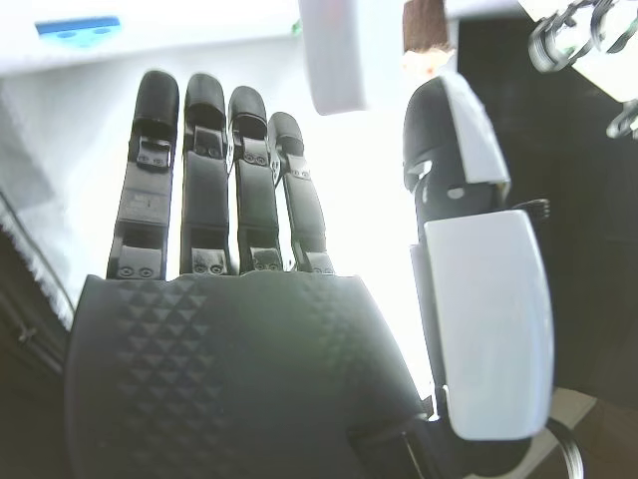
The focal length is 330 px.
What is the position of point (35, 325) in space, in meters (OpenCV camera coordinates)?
(-0.416, 0.088, 0.456)

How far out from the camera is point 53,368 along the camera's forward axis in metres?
0.485

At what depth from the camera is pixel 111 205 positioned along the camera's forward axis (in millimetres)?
431

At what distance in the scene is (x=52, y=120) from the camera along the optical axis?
0.362m

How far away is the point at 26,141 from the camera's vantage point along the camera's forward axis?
0.356 m

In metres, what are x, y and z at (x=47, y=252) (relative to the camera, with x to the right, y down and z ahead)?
(-0.352, -0.013, 0.405)

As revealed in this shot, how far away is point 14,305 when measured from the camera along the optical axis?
43.8 cm

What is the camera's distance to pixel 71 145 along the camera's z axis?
0.382 m

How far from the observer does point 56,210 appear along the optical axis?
0.396 meters

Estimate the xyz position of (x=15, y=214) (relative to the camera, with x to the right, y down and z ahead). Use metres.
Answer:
(-0.367, -0.058, 0.374)

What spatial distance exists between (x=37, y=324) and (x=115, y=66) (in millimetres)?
365

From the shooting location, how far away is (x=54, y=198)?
1.281 feet

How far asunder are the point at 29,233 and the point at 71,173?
8.8cm

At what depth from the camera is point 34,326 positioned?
0.456m

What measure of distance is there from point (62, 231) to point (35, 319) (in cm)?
15.1
